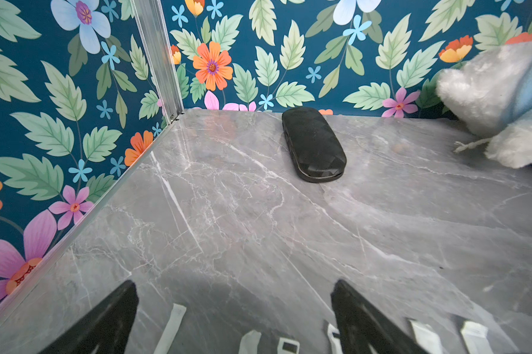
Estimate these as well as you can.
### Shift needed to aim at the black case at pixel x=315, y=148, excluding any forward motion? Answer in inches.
right 4 in, up 0 in

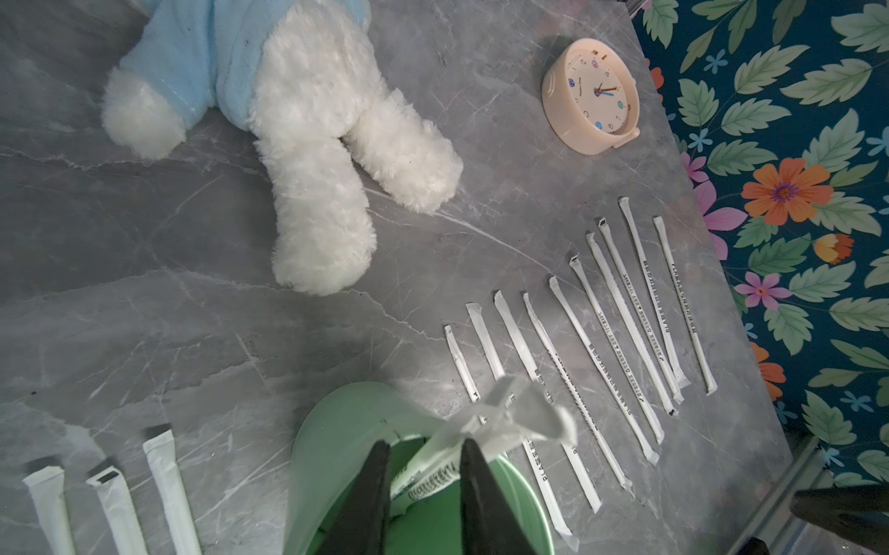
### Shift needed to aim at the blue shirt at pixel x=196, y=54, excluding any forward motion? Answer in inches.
left 5 in, up 5 in

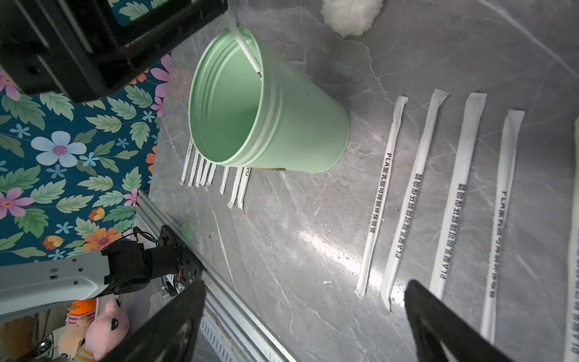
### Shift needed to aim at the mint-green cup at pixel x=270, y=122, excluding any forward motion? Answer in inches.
left 1 in, up 2 in

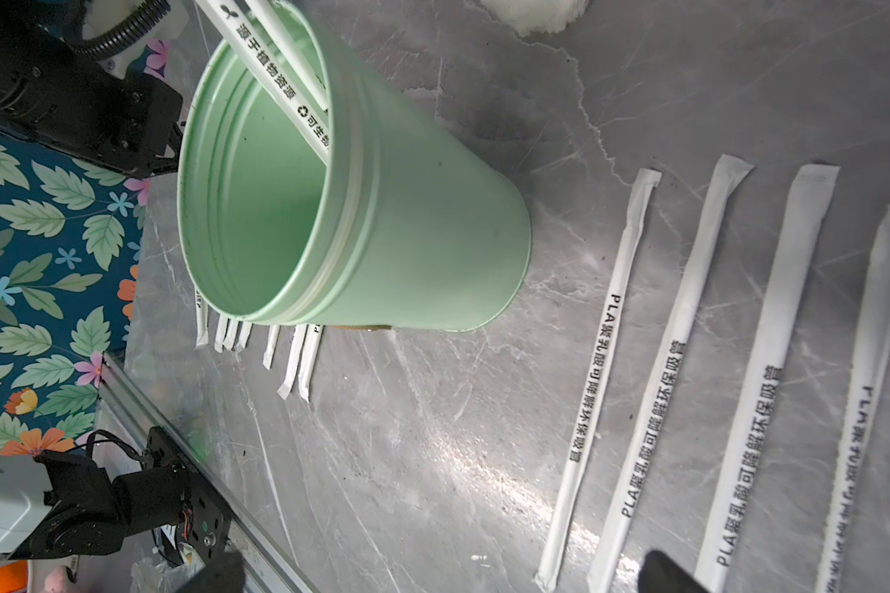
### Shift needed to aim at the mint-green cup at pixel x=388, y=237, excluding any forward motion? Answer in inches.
left 1 in, up 2 in

